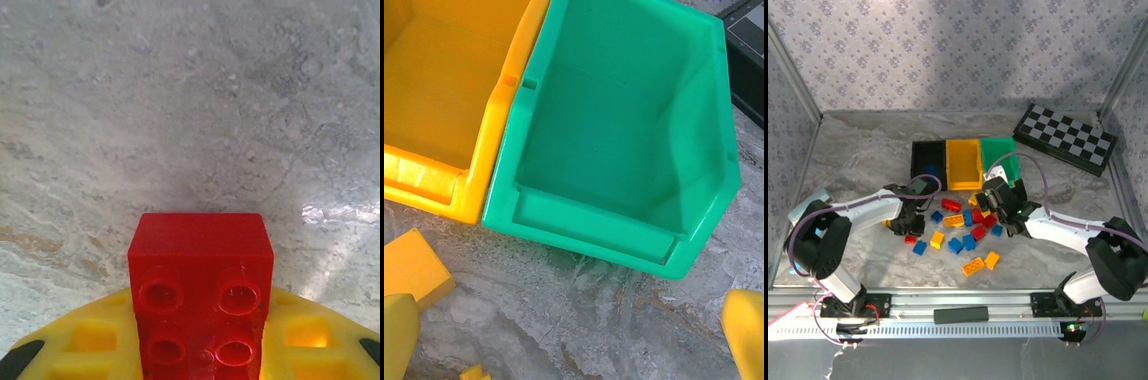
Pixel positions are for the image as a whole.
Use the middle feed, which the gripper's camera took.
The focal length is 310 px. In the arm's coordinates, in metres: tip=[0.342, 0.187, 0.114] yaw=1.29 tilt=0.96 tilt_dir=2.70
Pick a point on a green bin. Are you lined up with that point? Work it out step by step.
Green bin: pixel (591, 226)
Going straight down, the gripper lands at: (533, 332)
Offset right in the image: about 0.024 m
Offset up in the image: about 0.050 m
Image right, in the arm's axes = (cos(yaw), sin(yaw)) = (cos(1.29), sin(1.29)) = (0.277, 0.961)
Image up, in the arm's axes = (-sin(yaw), cos(yaw)) = (-0.961, 0.277)
Move = offset right * image right + offset up * image up = 0.024 * (0.277, 0.961) + 0.050 * (-0.961, 0.277) = (-0.041, 0.037) m
Target = tip + move = (0.342, 0.187) + (-0.041, 0.037) = (0.301, 0.224) m
Length of the move = sqrt((-0.041)^2 + 0.037^2) = 0.055 m
Lined up (within 0.02 m)? 0.055 >= 0.02, so no
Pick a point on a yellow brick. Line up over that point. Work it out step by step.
Yellow brick: pixel (393, 273)
Going straight down, the gripper lands at: (533, 332)
Offset right in the image: about -0.070 m
Offset up in the image: about 0.022 m
Image right, in the arm's axes = (cos(yaw), sin(yaw)) = (cos(1.29), sin(1.29)) = (0.277, 0.961)
Image up, in the arm's axes = (-sin(yaw), cos(yaw)) = (-0.961, 0.277)
Move = offset right * image right + offset up * image up = -0.070 * (0.277, 0.961) + 0.022 * (-0.961, 0.277) = (-0.041, -0.061) m
Target = tip + move = (0.342, 0.187) + (-0.041, -0.061) = (0.301, 0.126) m
Length of the move = sqrt((-0.041)^2 + (-0.061)^2) = 0.073 m
Lined up already (within 0.02 m)? 0.073 >= 0.02, so no
